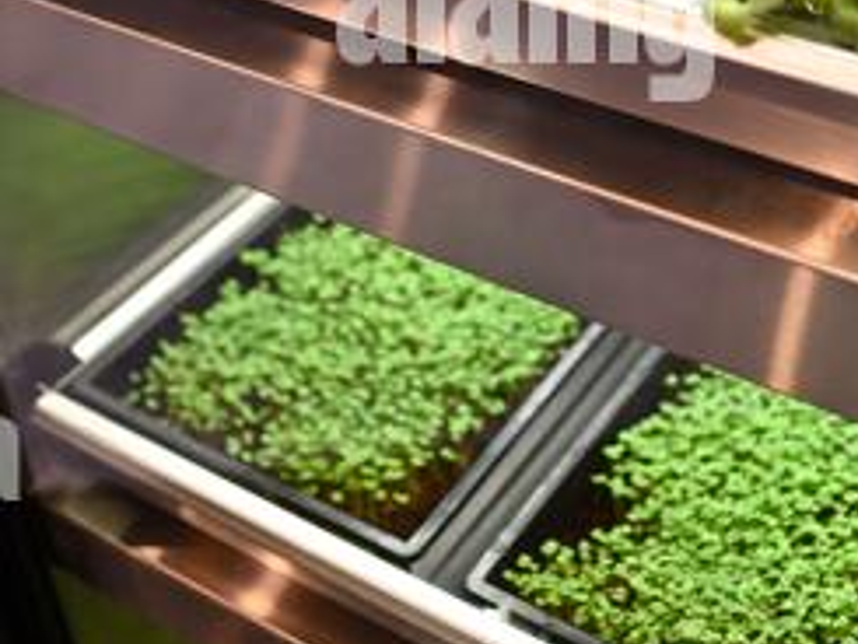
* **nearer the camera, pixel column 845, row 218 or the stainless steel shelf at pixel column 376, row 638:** Pixel column 845, row 218
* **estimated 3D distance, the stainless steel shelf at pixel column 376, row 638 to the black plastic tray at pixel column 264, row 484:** 0.15 m
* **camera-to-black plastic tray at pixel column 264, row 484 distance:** 1.65 m
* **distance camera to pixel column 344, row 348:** 1.79 m
